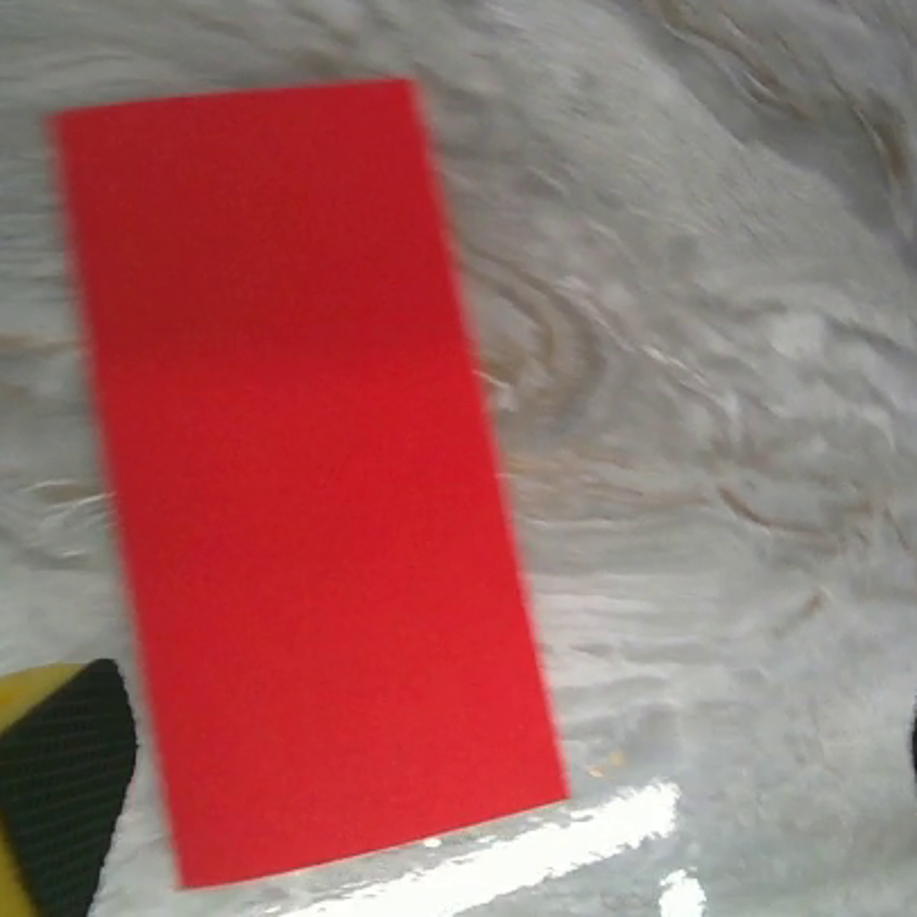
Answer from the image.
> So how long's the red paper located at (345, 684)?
18.8 cm
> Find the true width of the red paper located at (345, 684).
9.2 cm
